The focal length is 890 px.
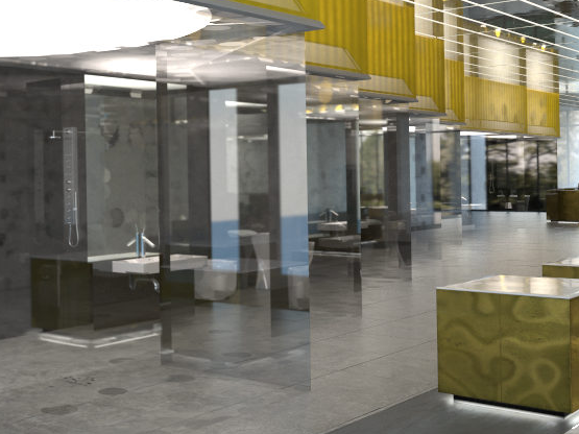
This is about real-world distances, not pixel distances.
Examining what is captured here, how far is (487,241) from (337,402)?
2306 centimetres

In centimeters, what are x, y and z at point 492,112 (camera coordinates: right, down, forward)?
(769, -407, 3551)

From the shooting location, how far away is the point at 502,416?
29.0 ft

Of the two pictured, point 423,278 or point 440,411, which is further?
point 423,278

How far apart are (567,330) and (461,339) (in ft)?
3.33

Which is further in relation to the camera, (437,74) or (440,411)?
(437,74)

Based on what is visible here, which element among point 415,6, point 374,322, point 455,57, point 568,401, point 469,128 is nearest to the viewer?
point 568,401

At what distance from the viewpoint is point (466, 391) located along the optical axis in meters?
9.17

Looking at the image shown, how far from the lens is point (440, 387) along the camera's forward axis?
30.6 feet

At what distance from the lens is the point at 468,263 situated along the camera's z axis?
23.8 meters

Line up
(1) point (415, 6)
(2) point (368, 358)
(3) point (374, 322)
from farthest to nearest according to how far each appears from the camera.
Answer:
1. (1) point (415, 6)
2. (3) point (374, 322)
3. (2) point (368, 358)

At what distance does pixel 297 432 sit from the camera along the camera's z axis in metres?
8.12

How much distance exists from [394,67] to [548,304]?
10945mm

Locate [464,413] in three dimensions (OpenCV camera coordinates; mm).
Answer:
(1624, 1867, 8929)

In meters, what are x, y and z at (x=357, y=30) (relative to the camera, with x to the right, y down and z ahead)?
(1.07, -3.01, 14.51)

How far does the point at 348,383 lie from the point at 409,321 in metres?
4.44

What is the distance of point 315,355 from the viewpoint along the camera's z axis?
11.6 metres

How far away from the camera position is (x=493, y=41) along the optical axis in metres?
25.1

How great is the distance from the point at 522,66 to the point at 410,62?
12.9 metres

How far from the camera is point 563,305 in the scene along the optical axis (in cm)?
861

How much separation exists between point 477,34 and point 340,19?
1067 cm

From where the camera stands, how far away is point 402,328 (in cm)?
1376

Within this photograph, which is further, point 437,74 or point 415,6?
point 437,74
